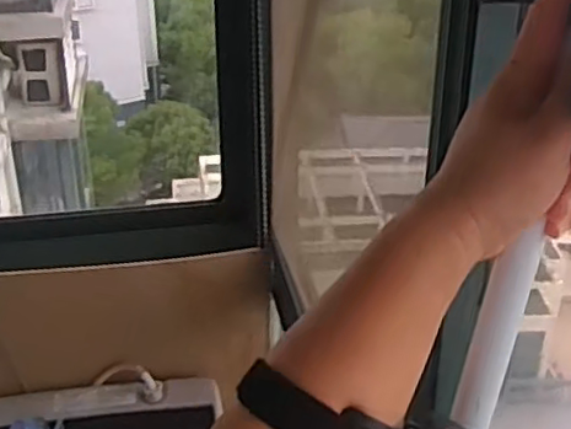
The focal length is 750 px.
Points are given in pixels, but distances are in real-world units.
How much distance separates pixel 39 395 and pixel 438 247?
1162mm

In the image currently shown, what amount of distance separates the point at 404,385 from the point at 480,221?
0.297 ft

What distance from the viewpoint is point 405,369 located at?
371 millimetres

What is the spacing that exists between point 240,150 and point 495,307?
1041 mm

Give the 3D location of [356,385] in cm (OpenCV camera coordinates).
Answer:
(3.3, 7.8, 35.0)

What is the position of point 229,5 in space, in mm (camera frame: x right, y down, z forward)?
(-100, -373, 1322)

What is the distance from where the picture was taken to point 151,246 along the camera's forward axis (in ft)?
4.57

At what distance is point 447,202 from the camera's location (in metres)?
0.35

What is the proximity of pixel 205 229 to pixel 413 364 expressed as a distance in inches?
42.02

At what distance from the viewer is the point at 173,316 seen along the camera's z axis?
1.35 meters

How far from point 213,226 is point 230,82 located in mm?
272

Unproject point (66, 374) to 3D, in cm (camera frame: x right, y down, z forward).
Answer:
(-38.2, 27.8, 134.3)

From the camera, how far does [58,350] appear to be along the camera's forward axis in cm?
132.4

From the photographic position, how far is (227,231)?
1430mm

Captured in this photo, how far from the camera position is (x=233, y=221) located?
1.43 m

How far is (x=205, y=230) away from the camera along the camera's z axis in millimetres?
1419

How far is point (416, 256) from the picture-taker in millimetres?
353
